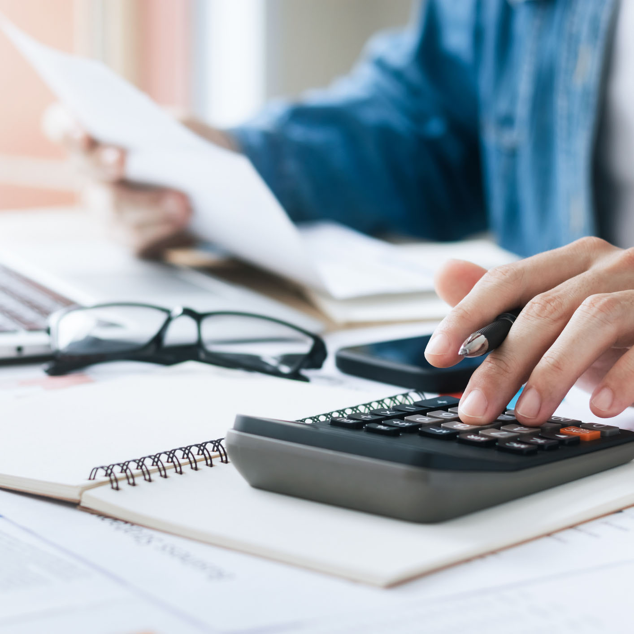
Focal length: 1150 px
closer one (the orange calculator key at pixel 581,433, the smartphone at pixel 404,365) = the orange calculator key
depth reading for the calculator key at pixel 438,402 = 42.7 cm
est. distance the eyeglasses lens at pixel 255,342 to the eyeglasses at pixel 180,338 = 4.8 cm
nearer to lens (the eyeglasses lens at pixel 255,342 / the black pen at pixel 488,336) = the black pen
